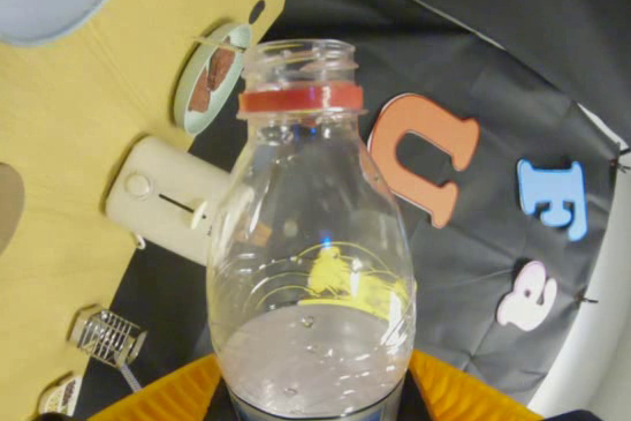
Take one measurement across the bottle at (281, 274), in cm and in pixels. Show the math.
Real size ~ 5.5 cm
Edges: (206, 274), (412, 274)
Size in the image = 412 - 206 = 206 px
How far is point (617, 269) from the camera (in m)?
1.797
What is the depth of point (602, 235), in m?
1.234
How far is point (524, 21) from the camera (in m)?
0.869
